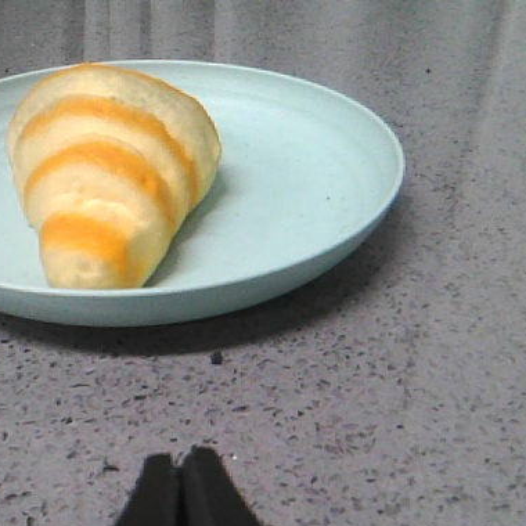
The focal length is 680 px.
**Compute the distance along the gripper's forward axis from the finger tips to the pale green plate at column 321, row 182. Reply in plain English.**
That'd be 18.5 cm.

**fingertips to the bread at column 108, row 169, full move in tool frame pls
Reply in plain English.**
2.5 cm to the left, 3.8 cm up and 12.9 cm forward, gripper frame.

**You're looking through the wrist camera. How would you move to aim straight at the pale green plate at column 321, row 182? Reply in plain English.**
Move 5.8 cm to the right and 2.5 cm up to align with the pale green plate at column 321, row 182.

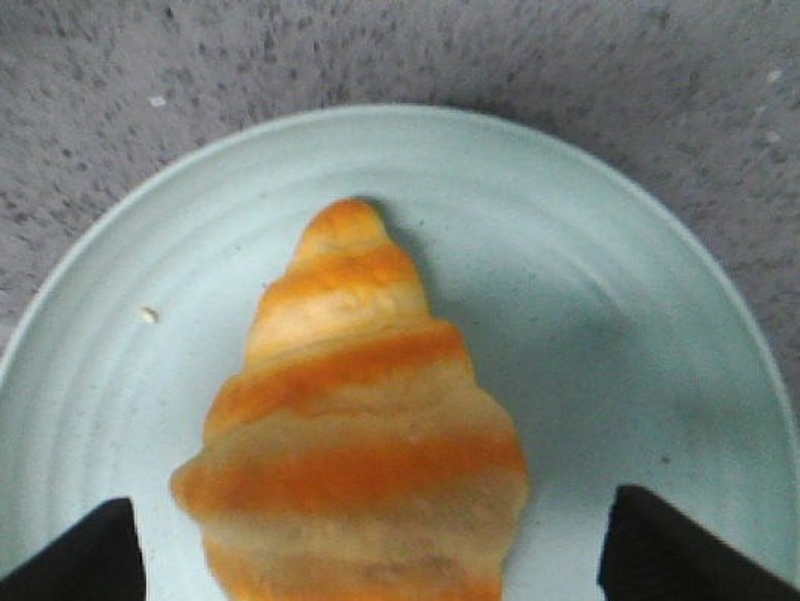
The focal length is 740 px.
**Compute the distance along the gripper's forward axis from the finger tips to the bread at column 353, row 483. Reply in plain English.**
That'd be 4.0 cm.

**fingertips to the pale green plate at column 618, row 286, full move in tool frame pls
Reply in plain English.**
6.7 cm to the right, 1.4 cm up and 10.0 cm forward, gripper frame.

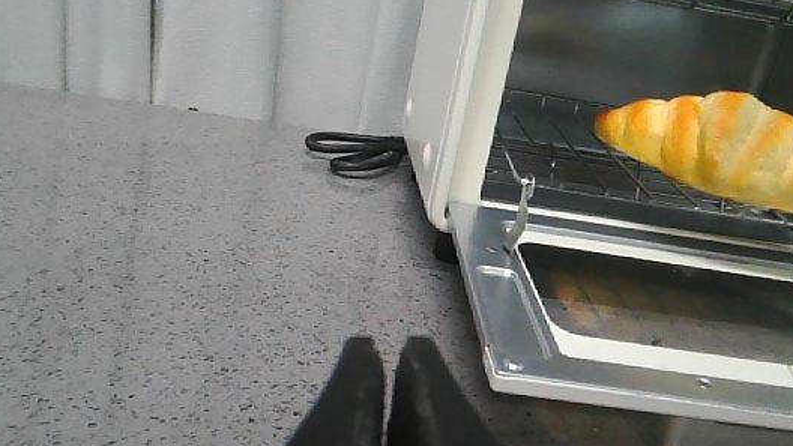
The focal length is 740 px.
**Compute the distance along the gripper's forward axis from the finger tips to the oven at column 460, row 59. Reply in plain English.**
That'd be 28.7 cm.

